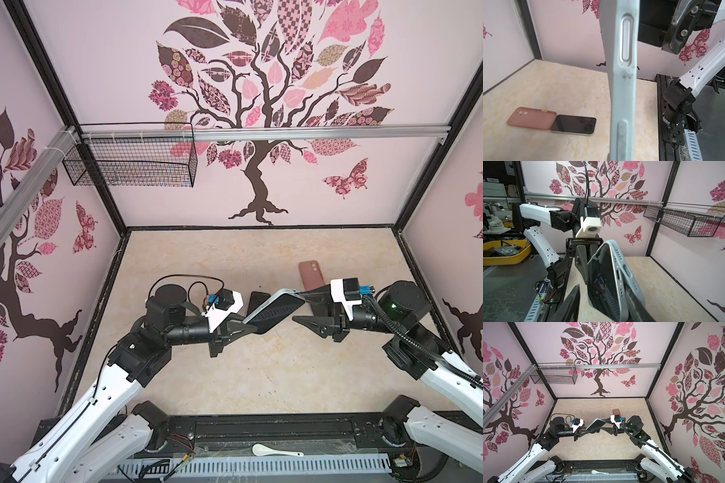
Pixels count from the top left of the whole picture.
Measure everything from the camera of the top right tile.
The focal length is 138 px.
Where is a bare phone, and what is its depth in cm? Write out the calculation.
Pixel: (573, 124)
Edges: (553, 123), (594, 127)
Size in pixels = √((594 − 553)² + (127 − 123)²) = 41 px
Actual size ≈ 14.6 cm
Depth = focal length × actual size ÷ size in pixels = 138 × 14.6 ÷ 41 = 49.1 cm
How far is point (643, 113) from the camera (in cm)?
55.2
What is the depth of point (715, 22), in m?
0.274
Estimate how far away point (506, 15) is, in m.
0.658
